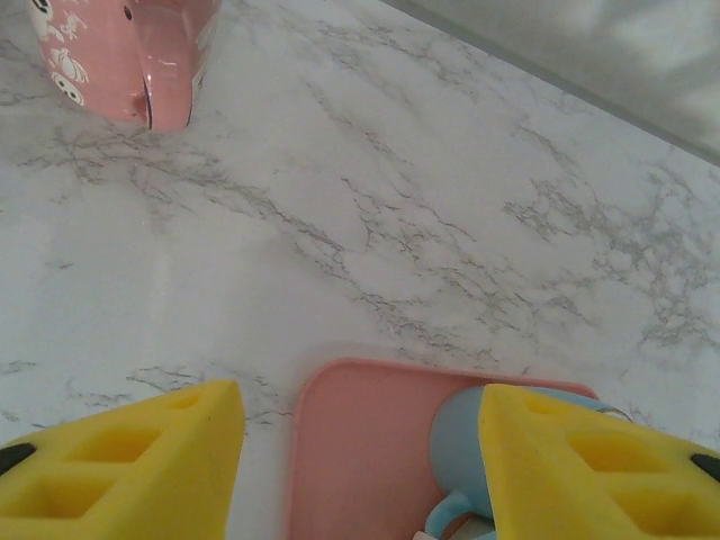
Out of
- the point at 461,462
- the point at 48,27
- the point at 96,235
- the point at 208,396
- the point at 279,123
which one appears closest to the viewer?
the point at 208,396

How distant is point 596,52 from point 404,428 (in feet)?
1.477

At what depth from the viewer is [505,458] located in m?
0.080

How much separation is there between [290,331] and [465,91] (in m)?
0.279

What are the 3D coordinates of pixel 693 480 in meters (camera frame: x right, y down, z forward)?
(0.044, 0.028, 0.058)

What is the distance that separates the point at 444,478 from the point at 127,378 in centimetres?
19.6

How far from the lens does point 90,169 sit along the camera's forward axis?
0.243 metres

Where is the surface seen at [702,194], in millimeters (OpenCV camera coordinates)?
(447, -96, 566)

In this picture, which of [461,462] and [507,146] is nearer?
[461,462]

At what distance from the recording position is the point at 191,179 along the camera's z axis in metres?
0.268

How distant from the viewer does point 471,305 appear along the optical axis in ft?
1.121

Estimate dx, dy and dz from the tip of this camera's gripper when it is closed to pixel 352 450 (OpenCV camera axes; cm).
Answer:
(-0.4, 8.1, 17.0)

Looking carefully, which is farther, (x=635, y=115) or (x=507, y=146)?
(x=635, y=115)

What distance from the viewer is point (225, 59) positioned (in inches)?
11.80

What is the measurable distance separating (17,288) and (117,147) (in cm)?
9.3

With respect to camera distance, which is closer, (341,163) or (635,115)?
(341,163)

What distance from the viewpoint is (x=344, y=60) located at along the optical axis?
13.72 inches

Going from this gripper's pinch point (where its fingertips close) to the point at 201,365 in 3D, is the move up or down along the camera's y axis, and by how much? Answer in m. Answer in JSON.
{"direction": "down", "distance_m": 0.024}

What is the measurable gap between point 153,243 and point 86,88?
0.086 meters

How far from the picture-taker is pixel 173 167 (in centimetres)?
26.5

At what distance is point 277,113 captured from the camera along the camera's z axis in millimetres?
308

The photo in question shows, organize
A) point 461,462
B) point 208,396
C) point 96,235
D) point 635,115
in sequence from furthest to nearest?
point 635,115, point 461,462, point 96,235, point 208,396

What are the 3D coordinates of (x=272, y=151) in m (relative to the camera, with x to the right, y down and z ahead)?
(-0.058, -0.079, 0.298)

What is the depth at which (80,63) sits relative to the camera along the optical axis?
21.0cm

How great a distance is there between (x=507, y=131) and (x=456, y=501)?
0.323 metres

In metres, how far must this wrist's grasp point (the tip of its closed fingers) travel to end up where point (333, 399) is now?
0.179

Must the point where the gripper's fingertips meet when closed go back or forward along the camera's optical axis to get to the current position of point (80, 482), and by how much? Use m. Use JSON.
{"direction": "back", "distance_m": 0.037}
